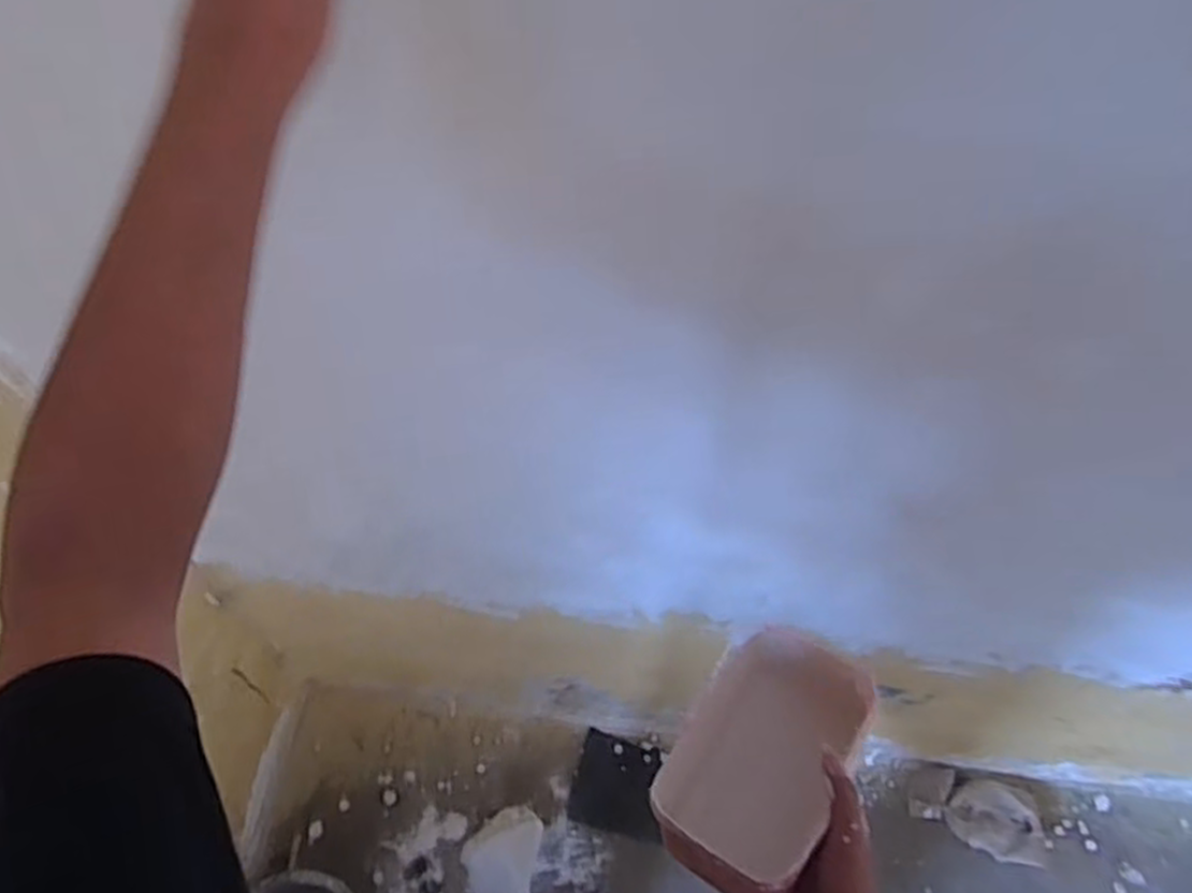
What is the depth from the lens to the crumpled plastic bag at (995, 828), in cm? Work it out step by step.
Opposite edges: (944, 806), (1047, 859)
Actual size parallel to the image plane ≈ 20.7 cm
Size in the image = sqrt((1047 - 944)^2 + (859 - 806)^2) = 116 px
Focal length ≈ 850 px
Distance from the camera = focal length * actual size / size in the image = 850 * 20.7 / 116 = 151.7 cm
